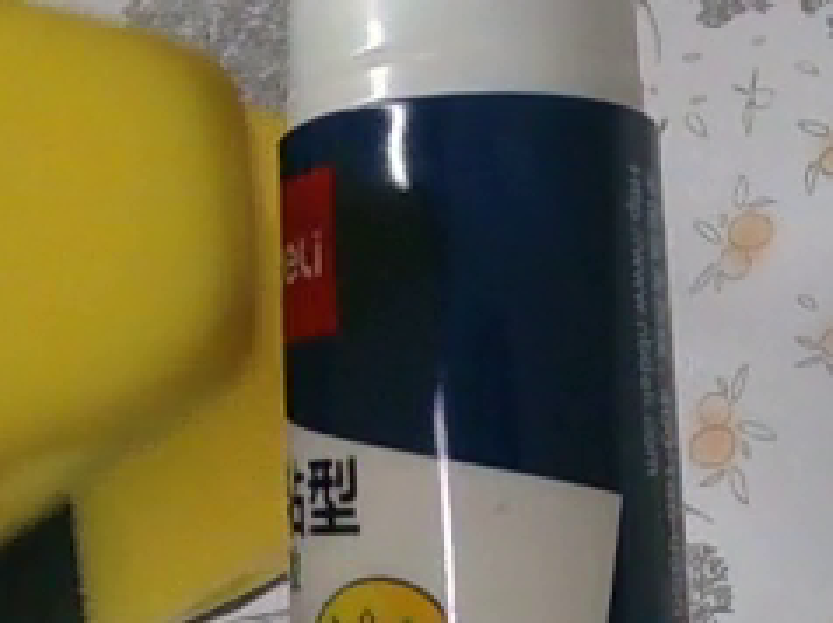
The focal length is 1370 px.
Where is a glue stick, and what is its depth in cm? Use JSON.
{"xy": [488, 530], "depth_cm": 7.4}
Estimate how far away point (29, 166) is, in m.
0.055
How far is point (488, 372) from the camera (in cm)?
7.6
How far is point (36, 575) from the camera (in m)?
0.133
